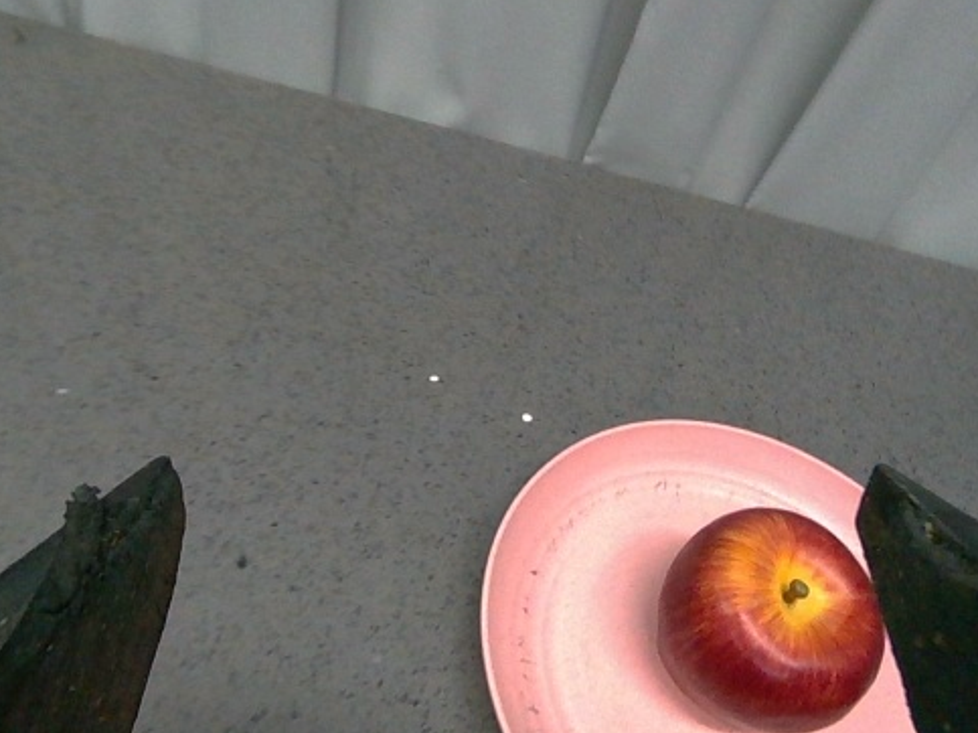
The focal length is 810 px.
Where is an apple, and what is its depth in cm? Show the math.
Position in the image: (770, 630)
Opposite edges: (694, 700), (845, 549)
Size in the image = sqrt((845 - 694)^2 + (700 - 549)^2) = 214 px
Physical size: about 7.9 cm
Depth = focal length * physical size / size in the image = 810 * 7.9 / 214 = 29.9 cm
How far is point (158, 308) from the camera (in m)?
0.442
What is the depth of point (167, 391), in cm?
40.2
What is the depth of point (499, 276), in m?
0.507
